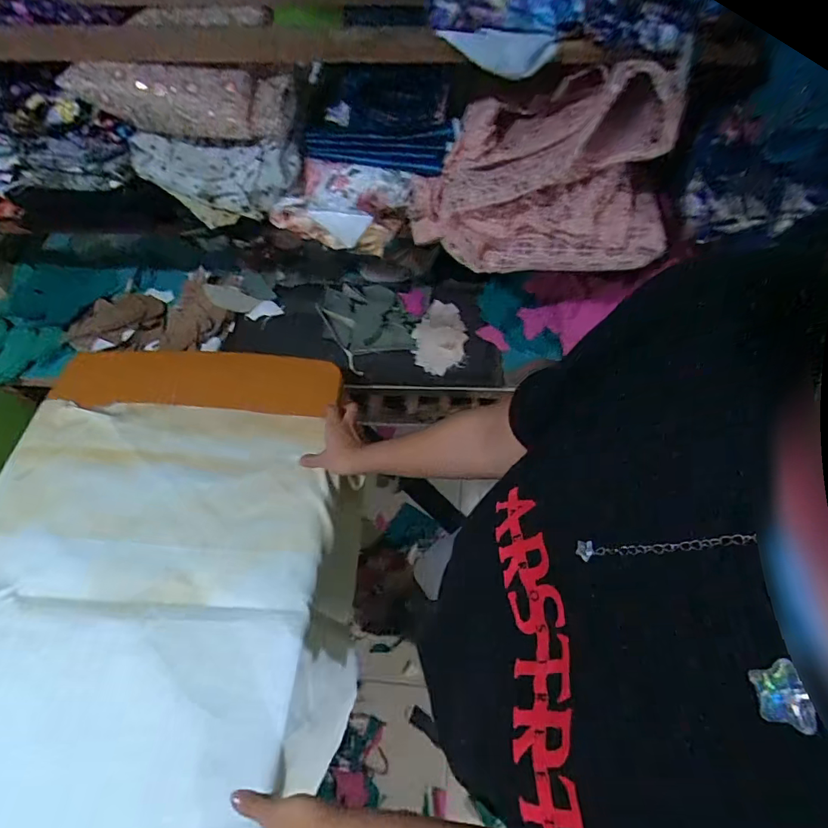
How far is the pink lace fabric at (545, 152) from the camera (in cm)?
59.6
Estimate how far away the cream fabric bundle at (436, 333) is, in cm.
88.5
